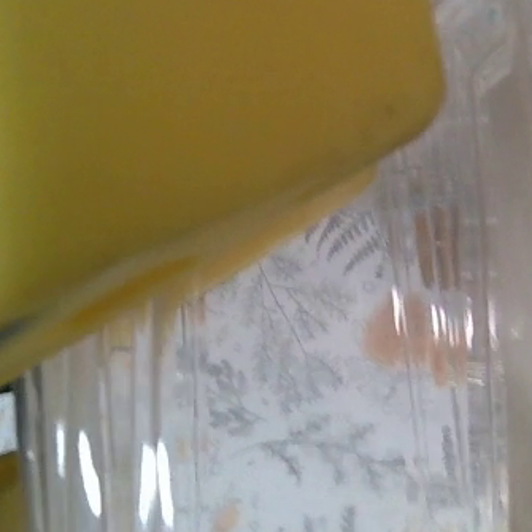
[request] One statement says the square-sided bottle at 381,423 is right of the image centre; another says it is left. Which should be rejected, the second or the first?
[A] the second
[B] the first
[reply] A
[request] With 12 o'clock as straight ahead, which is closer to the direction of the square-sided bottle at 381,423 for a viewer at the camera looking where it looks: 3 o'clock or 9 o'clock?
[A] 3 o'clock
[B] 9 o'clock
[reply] A
